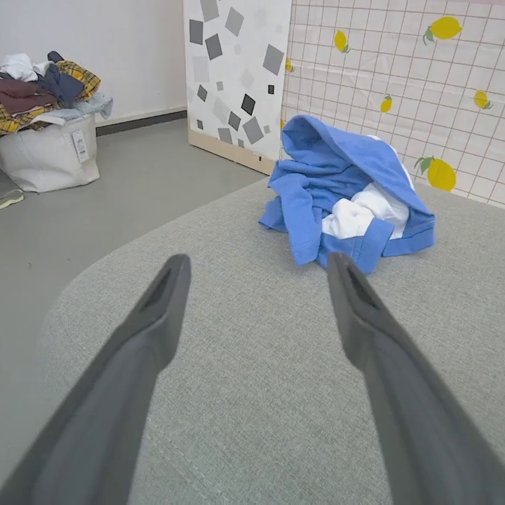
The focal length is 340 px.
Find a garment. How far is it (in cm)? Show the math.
Pixel: (348, 209)
Endpoints: (269, 180), (433, 225)
Apparent span = sqrt((433 - 269)^2 + (225 - 180)^2) = 170 px
Physical span: about 17.0 cm
Distance = focal length * physical span / apparent span = 340 * 17.0 / 170 = 34.0 cm
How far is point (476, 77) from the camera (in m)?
0.829
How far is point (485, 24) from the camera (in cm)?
77.8
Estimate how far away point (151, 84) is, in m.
1.849
